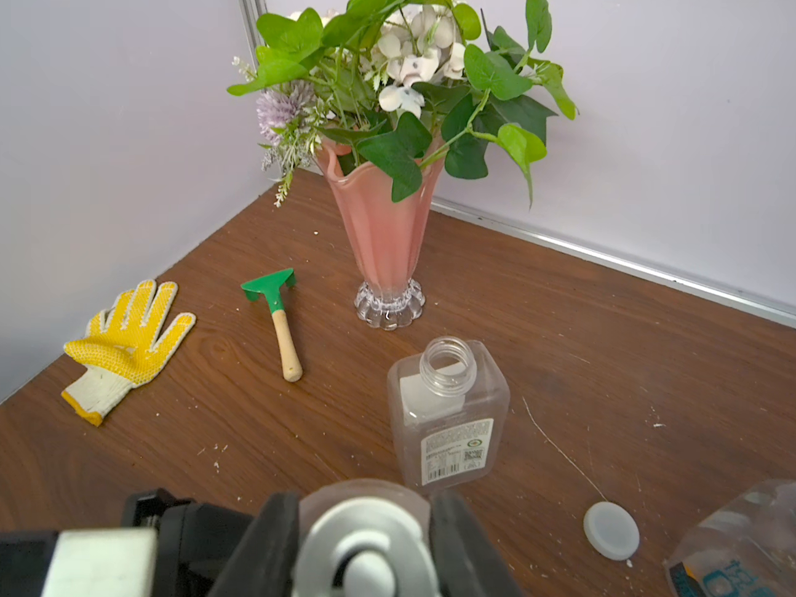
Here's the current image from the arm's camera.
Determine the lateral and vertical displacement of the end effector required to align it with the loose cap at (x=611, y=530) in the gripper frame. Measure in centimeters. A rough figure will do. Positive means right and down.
(23, 25)

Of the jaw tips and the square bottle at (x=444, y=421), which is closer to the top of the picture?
the square bottle at (x=444, y=421)

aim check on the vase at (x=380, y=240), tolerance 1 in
no

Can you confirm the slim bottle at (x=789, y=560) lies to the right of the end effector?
yes

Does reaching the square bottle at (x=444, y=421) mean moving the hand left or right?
right

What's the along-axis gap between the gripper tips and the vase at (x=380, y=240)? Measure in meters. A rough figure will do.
0.37

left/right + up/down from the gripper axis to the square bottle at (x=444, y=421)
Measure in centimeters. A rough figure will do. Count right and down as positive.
(7, 15)

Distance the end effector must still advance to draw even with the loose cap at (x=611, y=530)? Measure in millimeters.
170

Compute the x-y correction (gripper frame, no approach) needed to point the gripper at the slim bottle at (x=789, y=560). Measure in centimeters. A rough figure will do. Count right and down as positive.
(26, 16)

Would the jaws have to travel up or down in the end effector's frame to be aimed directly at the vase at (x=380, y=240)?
down

